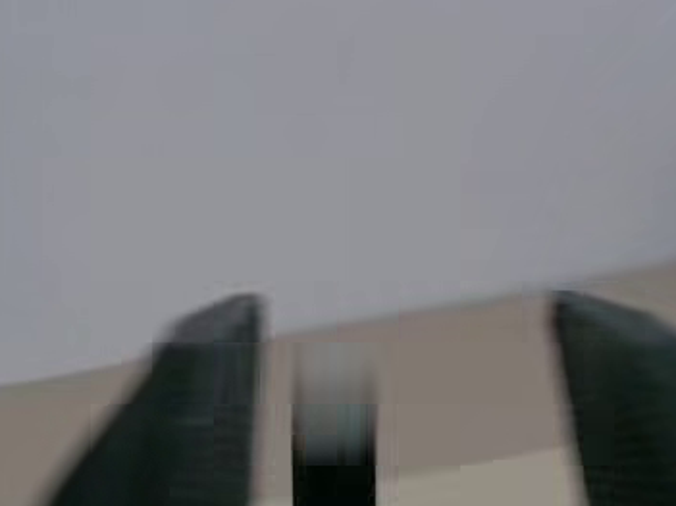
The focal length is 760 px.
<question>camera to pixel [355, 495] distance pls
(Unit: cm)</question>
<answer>10.1 centimeters.</answer>
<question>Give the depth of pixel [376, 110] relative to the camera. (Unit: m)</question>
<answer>0.508 meters.</answer>
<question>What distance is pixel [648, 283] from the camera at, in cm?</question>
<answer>54.0 centimeters.</answer>
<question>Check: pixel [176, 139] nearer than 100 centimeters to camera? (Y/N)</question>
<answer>Y.</answer>
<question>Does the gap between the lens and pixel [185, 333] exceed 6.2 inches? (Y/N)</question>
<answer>N.</answer>
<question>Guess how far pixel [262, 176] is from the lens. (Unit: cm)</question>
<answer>51.3 centimeters.</answer>
